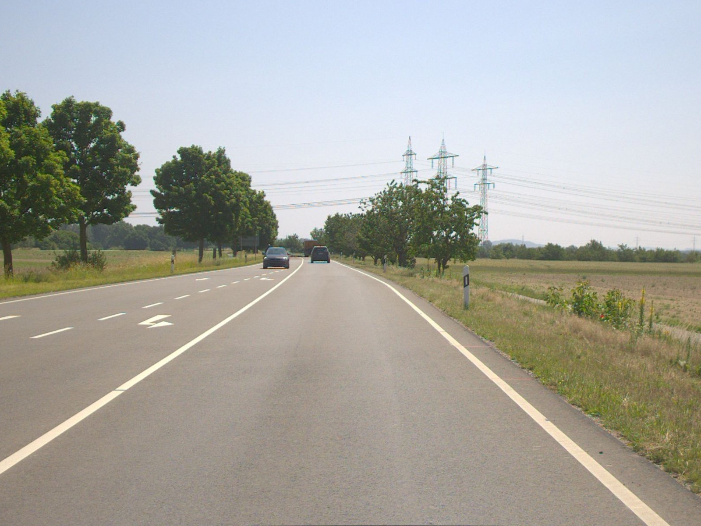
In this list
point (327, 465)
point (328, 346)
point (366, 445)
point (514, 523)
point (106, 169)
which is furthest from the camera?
point (106, 169)

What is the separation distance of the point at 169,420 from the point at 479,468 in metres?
3.70

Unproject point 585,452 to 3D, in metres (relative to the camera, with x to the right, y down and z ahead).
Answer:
(1.72, 1.37, 10.96)

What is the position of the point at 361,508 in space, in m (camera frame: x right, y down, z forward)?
(0.06, 1.41, 8.66)

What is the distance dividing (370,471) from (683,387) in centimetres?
633

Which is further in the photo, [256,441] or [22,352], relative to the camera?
[22,352]

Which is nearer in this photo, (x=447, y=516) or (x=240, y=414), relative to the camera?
(x=447, y=516)

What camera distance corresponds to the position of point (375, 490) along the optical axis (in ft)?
30.1

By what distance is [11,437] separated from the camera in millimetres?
11697

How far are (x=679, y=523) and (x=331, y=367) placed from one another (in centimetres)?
1035

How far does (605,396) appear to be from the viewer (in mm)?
14132

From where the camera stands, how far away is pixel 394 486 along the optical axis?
30.9 ft

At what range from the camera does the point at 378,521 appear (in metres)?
8.26

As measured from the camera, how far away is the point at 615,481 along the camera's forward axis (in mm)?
9619

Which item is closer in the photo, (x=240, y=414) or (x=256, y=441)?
(x=256, y=441)

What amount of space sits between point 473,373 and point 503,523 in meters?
9.37

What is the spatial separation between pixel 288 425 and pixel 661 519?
4.82m

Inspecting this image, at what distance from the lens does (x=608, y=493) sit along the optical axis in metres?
9.10

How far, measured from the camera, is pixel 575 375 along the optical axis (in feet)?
52.6

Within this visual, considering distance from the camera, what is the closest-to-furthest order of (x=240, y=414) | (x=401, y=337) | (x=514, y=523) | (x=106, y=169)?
(x=514, y=523), (x=240, y=414), (x=401, y=337), (x=106, y=169)

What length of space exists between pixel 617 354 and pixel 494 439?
351 inches

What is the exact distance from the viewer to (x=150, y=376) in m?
17.1

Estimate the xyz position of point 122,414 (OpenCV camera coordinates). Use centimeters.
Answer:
(-202, 133, 1332)
